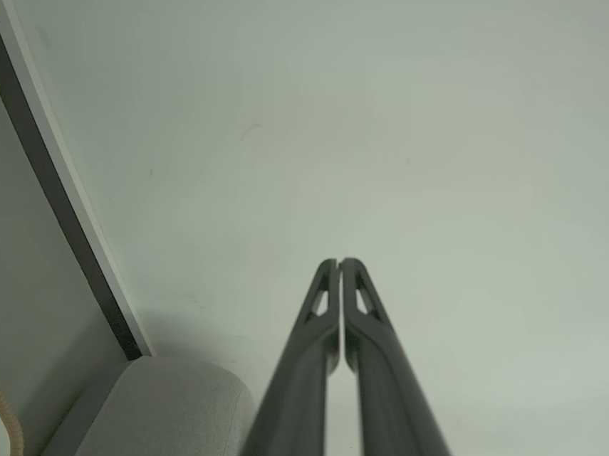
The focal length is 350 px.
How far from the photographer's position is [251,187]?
0.59m

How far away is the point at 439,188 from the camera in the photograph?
564 millimetres

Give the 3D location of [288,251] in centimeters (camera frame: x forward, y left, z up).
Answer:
(65.5, 2.9, -4.4)

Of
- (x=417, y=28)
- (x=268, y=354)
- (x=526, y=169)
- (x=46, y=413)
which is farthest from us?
(x=268, y=354)

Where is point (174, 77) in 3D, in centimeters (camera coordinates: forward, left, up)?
(51.4, 18.4, 21.5)

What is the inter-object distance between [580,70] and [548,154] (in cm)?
12.4

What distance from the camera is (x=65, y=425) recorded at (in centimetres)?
60.1

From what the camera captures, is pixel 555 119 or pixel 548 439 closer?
pixel 555 119

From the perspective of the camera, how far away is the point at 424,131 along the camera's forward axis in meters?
0.52

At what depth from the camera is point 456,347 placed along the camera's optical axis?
754 millimetres

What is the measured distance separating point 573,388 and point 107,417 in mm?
1040

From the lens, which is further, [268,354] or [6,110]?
[268,354]

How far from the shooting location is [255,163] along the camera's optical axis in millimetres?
570

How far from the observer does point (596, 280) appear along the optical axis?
0.63m

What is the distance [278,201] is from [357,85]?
226 millimetres

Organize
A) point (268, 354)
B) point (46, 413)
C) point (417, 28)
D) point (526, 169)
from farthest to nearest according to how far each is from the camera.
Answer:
point (268, 354) > point (46, 413) > point (526, 169) > point (417, 28)

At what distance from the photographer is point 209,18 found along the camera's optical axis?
0.47 meters

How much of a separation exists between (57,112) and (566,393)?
1245 mm

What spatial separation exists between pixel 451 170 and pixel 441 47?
18.2 cm

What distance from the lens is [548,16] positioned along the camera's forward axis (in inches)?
16.80

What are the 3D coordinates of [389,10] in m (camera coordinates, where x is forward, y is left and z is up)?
(0.444, -0.109, 0.282)

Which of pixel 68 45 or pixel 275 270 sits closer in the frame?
pixel 68 45

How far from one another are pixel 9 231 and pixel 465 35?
73.7 centimetres
